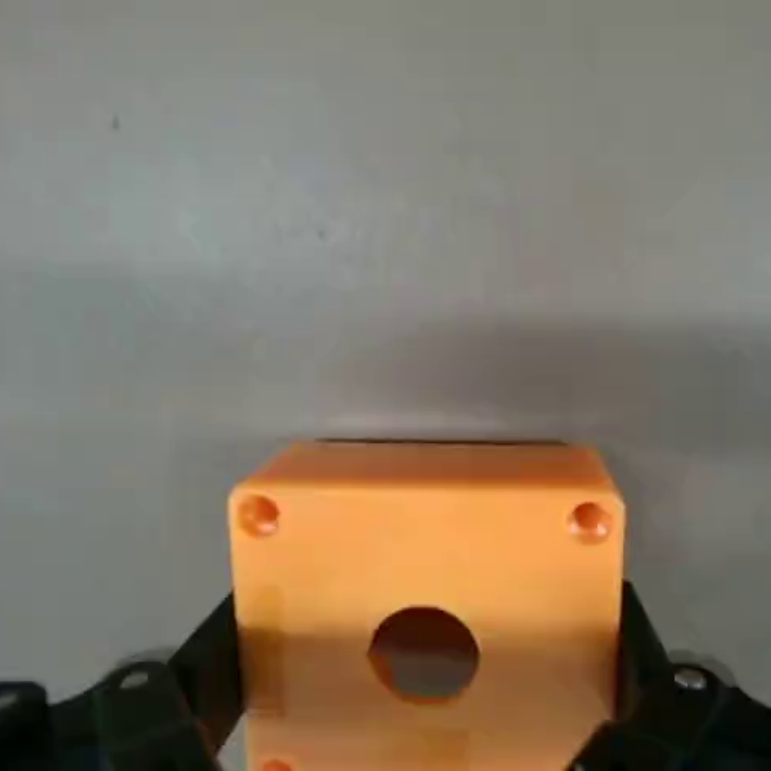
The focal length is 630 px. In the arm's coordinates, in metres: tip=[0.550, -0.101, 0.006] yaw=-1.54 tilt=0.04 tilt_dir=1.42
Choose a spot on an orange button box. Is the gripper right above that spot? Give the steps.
Orange button box: pixel (428, 598)
Where the gripper would land: (438, 596)
Gap right in the picture ≈ 0.001 m
Gap up in the picture ≈ 0.016 m
Picture right, in the arm's axes = (cos(yaw), sin(yaw)) = (cos(-1.54), sin(-1.54)) = (0.031, -1.000)
Picture up, in the arm's axes = (-sin(yaw), cos(yaw)) = (1.000, 0.031)
Move = gap right × picture right + gap up × picture up = 0.001 × (0.031, -1.000) + 0.016 × (1.000, 0.031) = (0.016, -0.001) m
Target = tip + move = (0.550, -0.101) + (0.016, -0.001) = (0.566, -0.102) m
Distance to move = √(0.016² + (-0.001)²) = 0.016 m
Lined up (within 0.02 m)? 0.016 < 0.02, so yes
